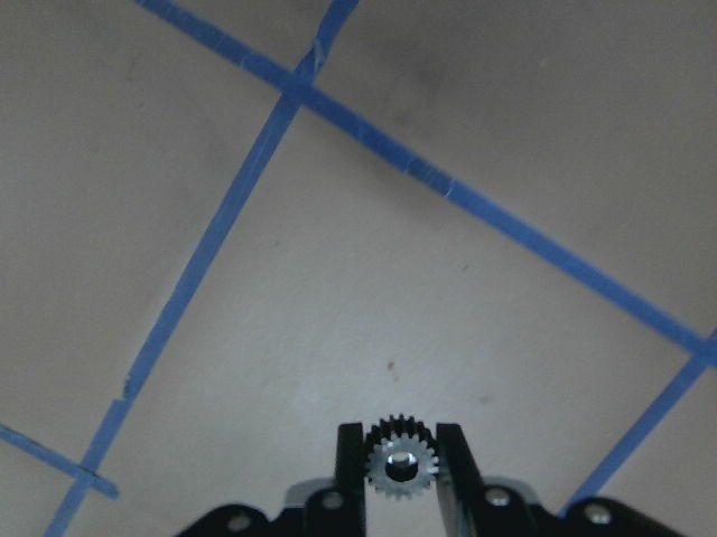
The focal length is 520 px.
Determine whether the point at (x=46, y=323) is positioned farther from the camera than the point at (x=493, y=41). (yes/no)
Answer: Yes.
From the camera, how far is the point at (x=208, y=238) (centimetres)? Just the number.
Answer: 25.8
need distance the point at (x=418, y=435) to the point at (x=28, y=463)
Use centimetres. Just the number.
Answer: 25.9
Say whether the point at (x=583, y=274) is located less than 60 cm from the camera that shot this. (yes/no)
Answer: Yes.
